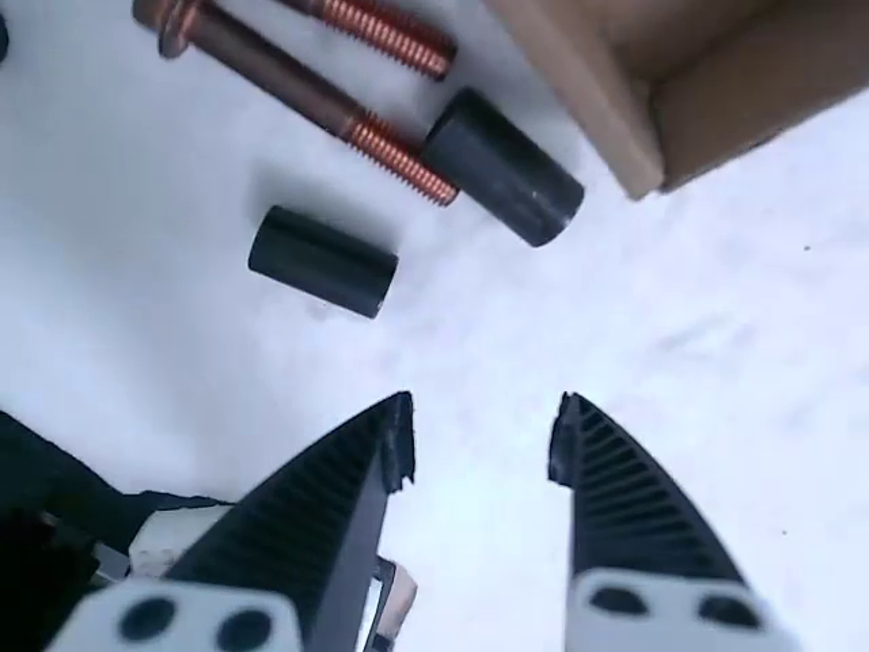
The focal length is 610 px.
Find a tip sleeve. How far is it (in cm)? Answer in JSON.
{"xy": [503, 165], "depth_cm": 12.7}
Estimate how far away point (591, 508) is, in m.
0.093
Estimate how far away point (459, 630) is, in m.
0.270
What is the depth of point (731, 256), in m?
0.151
